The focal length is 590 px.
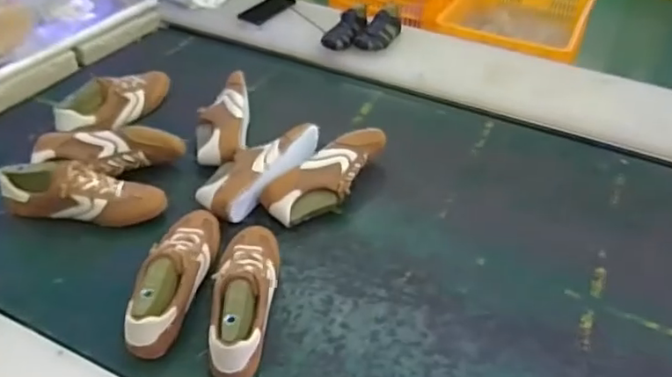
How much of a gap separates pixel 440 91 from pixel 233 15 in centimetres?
57.8

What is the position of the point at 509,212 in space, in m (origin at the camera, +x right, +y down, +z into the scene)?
(0.313, 0.043, 1.057)

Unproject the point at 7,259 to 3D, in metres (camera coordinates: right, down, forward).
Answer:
(-0.514, 0.111, 0.938)

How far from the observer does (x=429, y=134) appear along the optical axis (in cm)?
124.3

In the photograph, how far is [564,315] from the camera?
885mm

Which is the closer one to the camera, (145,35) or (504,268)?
(504,268)

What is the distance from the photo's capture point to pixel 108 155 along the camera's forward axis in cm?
104.8

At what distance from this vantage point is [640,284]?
0.945m

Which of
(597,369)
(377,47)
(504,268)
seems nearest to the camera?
(597,369)

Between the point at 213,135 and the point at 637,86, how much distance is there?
2.962ft

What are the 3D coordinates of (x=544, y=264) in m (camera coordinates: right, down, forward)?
(0.344, 0.125, 0.970)

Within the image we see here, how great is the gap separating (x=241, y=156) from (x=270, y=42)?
1.788 feet

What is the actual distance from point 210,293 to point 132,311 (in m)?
0.119

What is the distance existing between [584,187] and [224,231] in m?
0.670

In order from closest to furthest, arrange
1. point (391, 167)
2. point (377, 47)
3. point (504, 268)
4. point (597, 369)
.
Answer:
1. point (597, 369)
2. point (504, 268)
3. point (391, 167)
4. point (377, 47)

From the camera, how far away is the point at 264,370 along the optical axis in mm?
789

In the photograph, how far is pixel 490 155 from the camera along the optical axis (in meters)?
1.183

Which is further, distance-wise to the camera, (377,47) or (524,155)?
(377,47)

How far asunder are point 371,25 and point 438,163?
45.0 cm

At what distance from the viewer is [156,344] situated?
792mm

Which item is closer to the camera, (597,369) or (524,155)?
(597,369)

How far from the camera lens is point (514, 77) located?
1.348 metres

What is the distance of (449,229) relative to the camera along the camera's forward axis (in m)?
1.000
